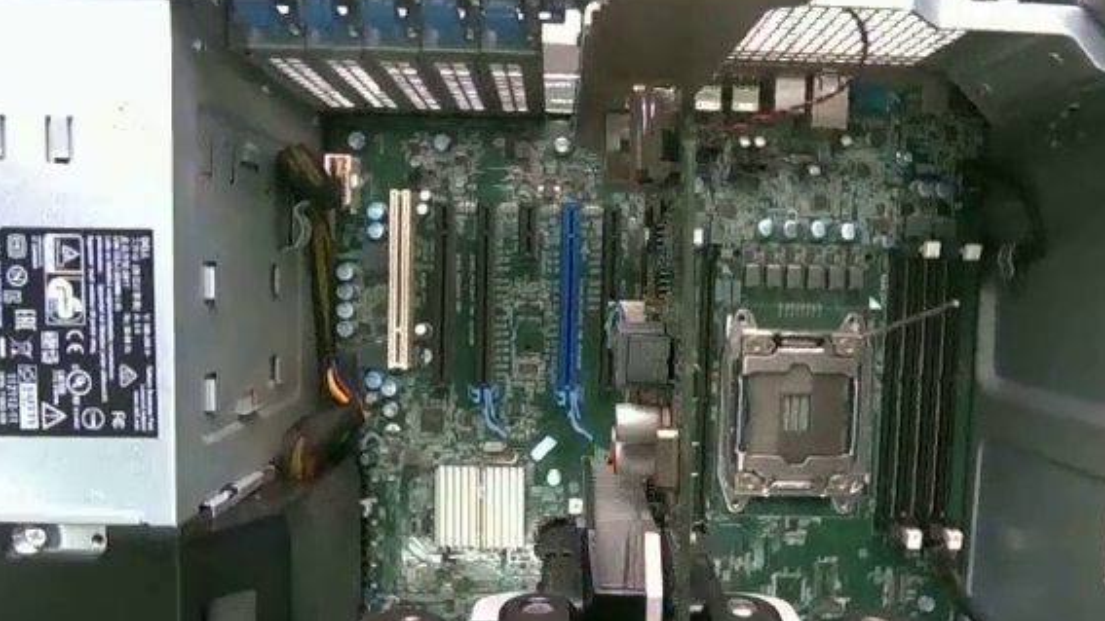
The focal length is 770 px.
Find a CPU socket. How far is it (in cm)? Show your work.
Location: (790, 384)
Endpoints: (791, 496), (794, 329)
Size in pixels = √((794 − 791)² + (496 − 329)²) = 167 px
True size ≈ 8.4 cm
Depth = focal length × true size ÷ size in pixels = 770 × 8.4 ÷ 167 = 38.7 cm
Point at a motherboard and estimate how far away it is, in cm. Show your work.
Location: (513, 292)
Endpoints: (360, 371), (970, 352)
Size in pixels = √((970 − 360)² + (371 − 352)²) = 610 px
True size ≈ 30.7 cm
Depth = focal length × true size ÷ size in pixels = 770 × 30.7 ÷ 610 = 38.8 cm
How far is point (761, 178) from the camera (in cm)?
38.0
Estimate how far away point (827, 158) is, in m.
0.381
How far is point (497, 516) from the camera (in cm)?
38.3
